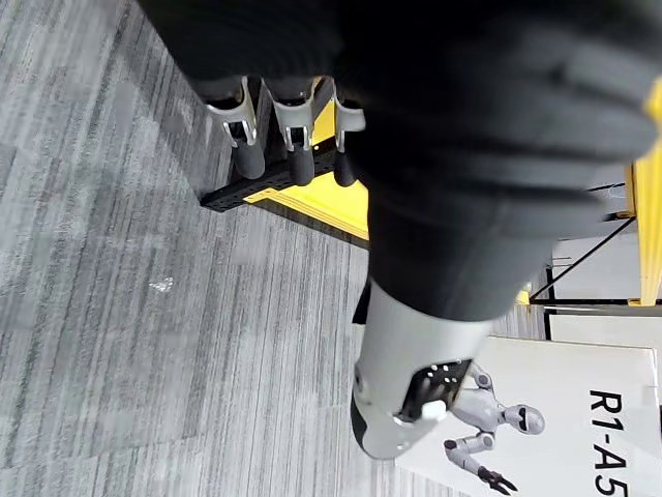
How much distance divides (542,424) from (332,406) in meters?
0.540

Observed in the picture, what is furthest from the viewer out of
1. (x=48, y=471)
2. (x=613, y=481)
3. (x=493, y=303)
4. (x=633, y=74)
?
(x=613, y=481)

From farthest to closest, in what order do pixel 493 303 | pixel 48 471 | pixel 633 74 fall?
pixel 48 471
pixel 493 303
pixel 633 74

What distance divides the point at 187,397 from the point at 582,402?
89.4 centimetres

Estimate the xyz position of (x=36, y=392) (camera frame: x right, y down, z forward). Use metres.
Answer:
(-0.436, 0.196, 0.441)

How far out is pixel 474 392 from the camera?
0.914m

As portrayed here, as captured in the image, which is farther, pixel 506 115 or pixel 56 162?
pixel 56 162

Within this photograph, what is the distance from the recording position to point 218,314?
654 millimetres

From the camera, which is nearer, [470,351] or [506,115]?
[506,115]

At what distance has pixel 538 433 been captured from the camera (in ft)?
2.595

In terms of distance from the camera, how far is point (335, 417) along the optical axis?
86.8 centimetres

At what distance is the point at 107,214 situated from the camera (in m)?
0.527

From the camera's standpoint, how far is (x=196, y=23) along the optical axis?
6.3cm

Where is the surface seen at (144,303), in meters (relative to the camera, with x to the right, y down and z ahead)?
(-0.350, 0.085, 0.555)

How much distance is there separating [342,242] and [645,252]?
742 millimetres

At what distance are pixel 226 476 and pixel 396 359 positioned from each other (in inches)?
28.53

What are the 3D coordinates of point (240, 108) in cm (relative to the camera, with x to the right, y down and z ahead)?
(-3.9, -5.8, 12.3)

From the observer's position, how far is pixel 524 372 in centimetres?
84.6

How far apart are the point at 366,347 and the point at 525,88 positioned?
0.078 metres

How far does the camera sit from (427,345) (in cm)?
8.2

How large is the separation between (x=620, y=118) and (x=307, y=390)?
849mm

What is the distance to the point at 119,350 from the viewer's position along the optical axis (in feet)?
1.712
